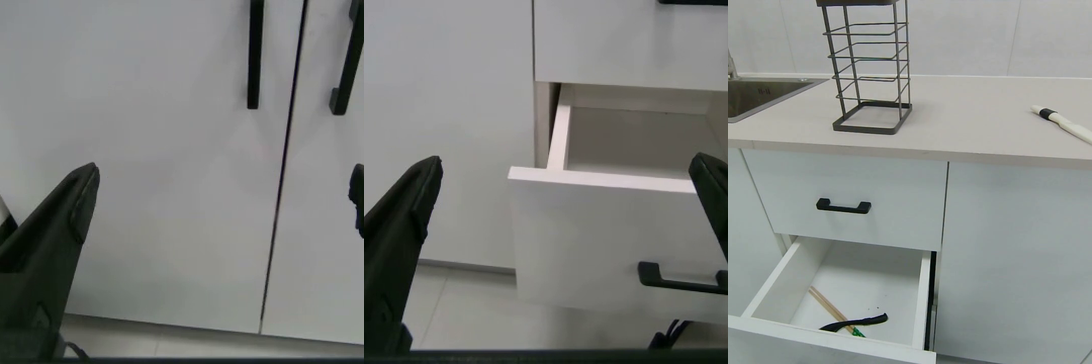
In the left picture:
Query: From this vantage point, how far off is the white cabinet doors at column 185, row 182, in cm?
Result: Around 43.9 cm
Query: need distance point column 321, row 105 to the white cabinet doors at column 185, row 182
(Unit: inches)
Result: Around 7.5 in
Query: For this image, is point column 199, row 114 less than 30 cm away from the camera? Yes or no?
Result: No
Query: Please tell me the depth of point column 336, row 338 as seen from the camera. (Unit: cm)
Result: Around 62.6 cm
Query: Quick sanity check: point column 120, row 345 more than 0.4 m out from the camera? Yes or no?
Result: Yes
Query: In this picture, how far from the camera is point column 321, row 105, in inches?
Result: Around 13.6 in
